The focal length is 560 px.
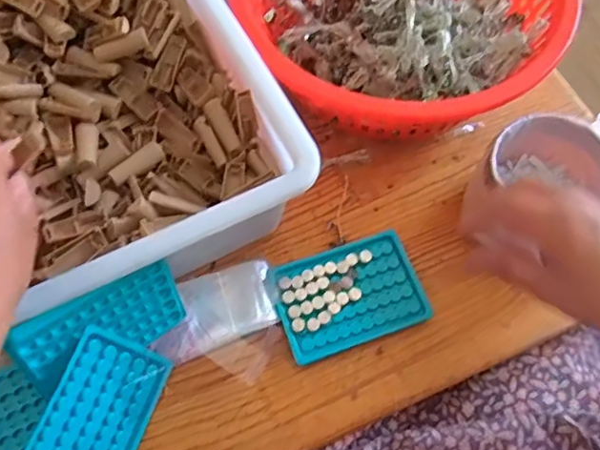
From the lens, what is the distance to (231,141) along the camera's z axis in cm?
50.6

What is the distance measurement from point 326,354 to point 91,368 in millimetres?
195

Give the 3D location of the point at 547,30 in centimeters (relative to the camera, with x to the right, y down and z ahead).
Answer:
(23.1, -18.0, 53.0)

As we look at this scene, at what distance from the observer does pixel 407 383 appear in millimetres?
494

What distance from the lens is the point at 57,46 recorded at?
20.43 inches

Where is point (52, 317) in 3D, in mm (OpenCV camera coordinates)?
(-180, 68, 414)

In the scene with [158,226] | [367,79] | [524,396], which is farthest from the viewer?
[367,79]

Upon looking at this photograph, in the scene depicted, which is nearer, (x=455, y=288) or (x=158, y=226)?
(x=158, y=226)

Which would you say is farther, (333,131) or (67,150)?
(333,131)

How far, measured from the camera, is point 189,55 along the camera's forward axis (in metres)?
0.527

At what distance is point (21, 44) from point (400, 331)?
0.432 meters

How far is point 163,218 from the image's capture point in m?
0.469

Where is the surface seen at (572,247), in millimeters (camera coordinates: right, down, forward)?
(163, 14, 332)

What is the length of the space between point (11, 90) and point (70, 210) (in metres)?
0.122

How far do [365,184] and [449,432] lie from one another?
251 mm

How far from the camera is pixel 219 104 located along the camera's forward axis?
1.678 feet

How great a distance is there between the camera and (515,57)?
0.543 meters

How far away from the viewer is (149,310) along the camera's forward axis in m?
0.470

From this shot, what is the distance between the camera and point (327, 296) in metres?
0.513

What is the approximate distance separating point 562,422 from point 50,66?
555mm

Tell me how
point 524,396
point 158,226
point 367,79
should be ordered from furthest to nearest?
point 367,79 → point 524,396 → point 158,226

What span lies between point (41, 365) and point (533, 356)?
426mm
